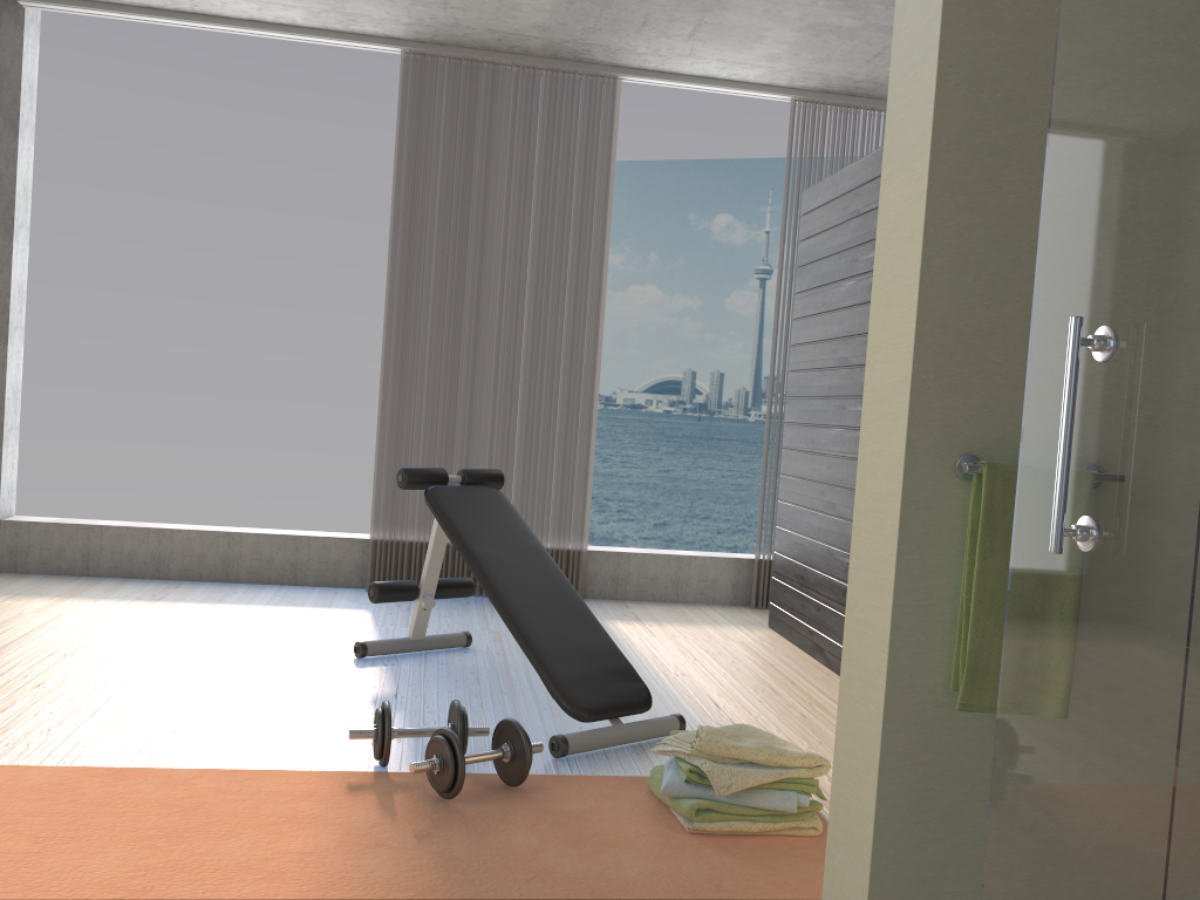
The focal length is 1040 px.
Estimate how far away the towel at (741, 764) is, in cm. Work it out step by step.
Edge pixels: (654, 749), (830, 769)
Real size ~ 45.9 cm
Size in the image = sqrt((830 - 654)**2 + (769 - 749)**2) = 177 px
Distance from the camera = focal length * real size / size in the image = 1040 * 45.9 / 177 = 269.7 cm
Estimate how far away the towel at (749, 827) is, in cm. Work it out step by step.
Edge pixels: (682, 824), (823, 824)
Real size ~ 36.5 cm
Size in the image = 823 - 682 = 141 px
Distance from the camera = focal length * real size / size in the image = 1040 * 36.5 / 141 = 269.2 cm
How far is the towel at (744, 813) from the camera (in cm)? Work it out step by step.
Edge pixels: (648, 776), (818, 813)
Real size ~ 44.8 cm
Size in the image = sqrt((818 - 648)**2 + (813 - 776)**2) = 174 px
Distance from the camera = focal length * real size / size in the image = 1040 * 44.8 / 174 = 267.8 cm
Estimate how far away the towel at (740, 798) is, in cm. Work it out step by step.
Edge pixels: (663, 766), (807, 807)
Real size ~ 39.0 cm
Size in the image = sqrt((807 - 663)**2 + (807 - 766)**2) = 150 px
Distance from the camera = focal length * real size / size in the image = 1040 * 39.0 / 150 = 270.4 cm
